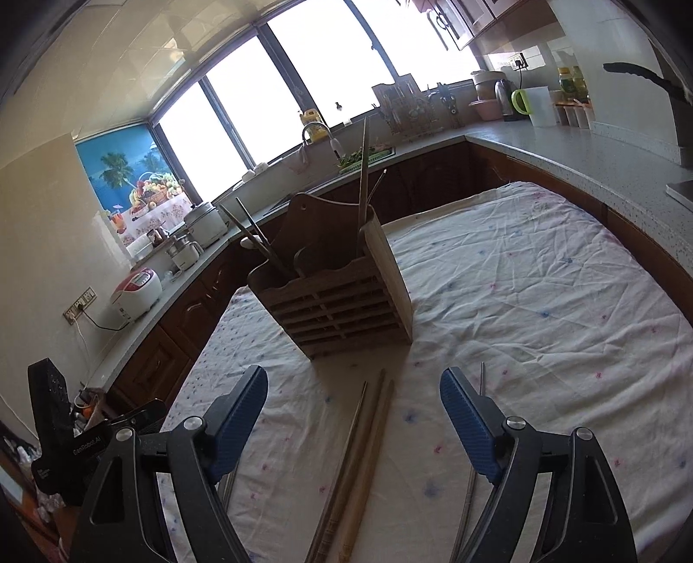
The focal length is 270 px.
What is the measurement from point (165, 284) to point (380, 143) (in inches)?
63.80

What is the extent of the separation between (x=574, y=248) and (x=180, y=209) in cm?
251.8

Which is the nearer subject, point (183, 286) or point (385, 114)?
point (183, 286)

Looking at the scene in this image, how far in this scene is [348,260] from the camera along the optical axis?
0.296 m

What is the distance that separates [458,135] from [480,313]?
108.6 cm

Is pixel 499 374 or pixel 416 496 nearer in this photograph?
pixel 416 496

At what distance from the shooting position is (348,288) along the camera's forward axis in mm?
258

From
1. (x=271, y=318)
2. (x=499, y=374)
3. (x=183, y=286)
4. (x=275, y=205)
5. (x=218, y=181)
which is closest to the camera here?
(x=499, y=374)

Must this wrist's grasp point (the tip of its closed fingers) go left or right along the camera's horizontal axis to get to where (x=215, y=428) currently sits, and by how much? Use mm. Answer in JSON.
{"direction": "left", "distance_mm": 45}

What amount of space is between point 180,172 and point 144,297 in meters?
1.518

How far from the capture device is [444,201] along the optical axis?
46.25 inches

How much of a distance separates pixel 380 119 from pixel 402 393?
168.1cm

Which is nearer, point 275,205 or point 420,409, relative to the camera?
point 420,409

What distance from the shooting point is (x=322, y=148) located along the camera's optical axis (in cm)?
157.0

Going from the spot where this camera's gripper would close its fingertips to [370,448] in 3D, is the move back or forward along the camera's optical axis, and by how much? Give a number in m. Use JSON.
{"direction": "forward", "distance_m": 0.077}

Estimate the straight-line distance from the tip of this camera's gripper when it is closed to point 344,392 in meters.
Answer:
0.159

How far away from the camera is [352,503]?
0.561 ft

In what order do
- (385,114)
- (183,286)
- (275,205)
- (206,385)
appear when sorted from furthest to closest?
1. (275,205)
2. (385,114)
3. (183,286)
4. (206,385)

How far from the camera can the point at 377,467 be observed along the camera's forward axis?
0.190m

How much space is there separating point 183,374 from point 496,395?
47.90 inches

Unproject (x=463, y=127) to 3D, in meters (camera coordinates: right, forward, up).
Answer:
(0.606, 1.150, 0.924)

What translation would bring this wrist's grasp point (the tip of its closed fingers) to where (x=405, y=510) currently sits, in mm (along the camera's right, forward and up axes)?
(39, 21, -124)

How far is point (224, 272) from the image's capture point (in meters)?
1.398

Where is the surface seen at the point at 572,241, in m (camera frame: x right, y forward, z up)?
(0.302, 0.267, 0.077)

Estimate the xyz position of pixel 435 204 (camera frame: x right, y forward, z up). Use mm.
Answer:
(406, 1193, 451)

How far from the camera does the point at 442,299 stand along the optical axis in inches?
12.51

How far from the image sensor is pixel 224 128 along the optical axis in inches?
66.24
